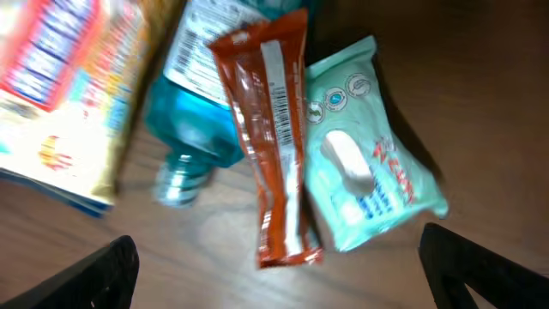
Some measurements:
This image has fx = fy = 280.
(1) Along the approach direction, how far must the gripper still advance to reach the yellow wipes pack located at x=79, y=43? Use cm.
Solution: 10 centimeters
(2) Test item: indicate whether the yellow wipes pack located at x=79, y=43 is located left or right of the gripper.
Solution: Left
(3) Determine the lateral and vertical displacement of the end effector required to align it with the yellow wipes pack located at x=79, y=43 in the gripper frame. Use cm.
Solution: 12 centimeters left, 6 centimeters up
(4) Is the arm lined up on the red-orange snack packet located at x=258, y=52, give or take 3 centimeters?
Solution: No
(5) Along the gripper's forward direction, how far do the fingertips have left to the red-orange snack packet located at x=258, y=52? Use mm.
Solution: 69 millimeters
